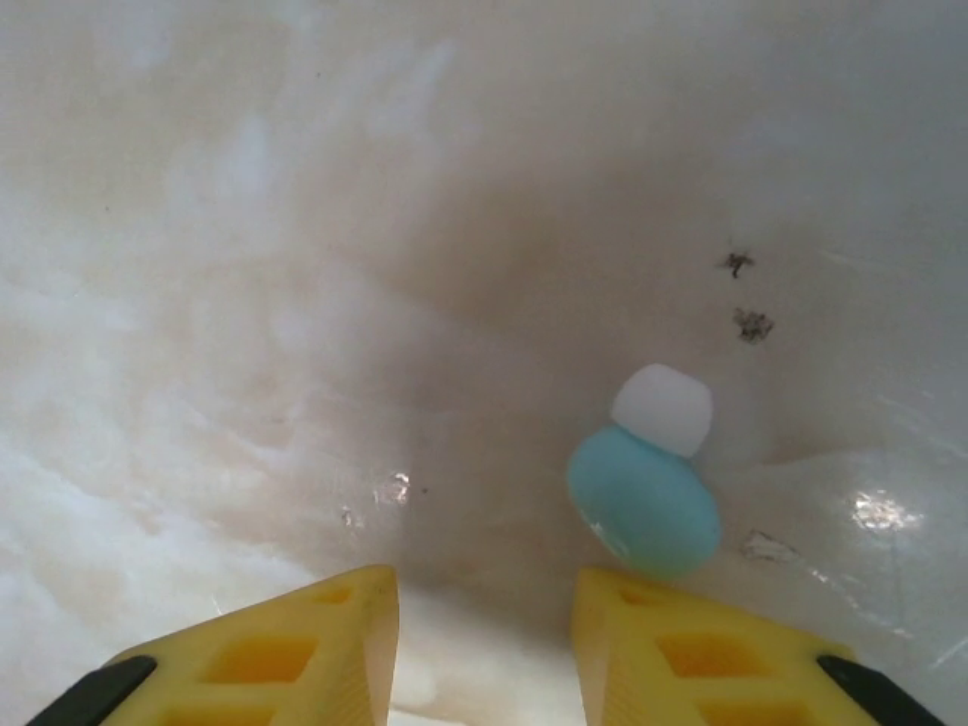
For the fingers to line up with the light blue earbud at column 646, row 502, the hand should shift 2.2 cm right.
